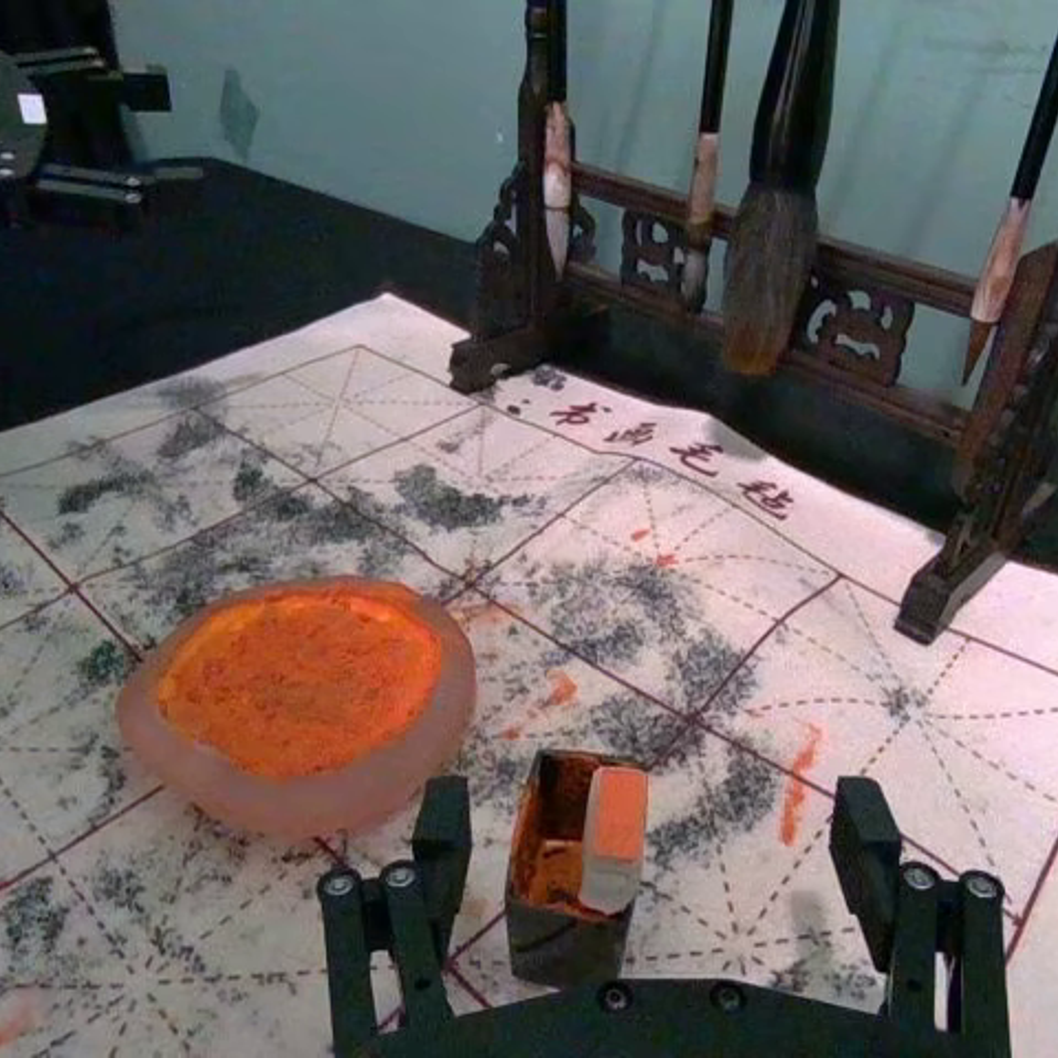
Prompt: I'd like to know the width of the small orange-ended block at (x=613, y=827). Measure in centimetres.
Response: About 1.1 centimetres

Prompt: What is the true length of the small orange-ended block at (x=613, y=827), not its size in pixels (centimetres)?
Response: About 2.8 centimetres

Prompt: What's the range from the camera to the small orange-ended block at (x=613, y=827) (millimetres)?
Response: About 168 millimetres

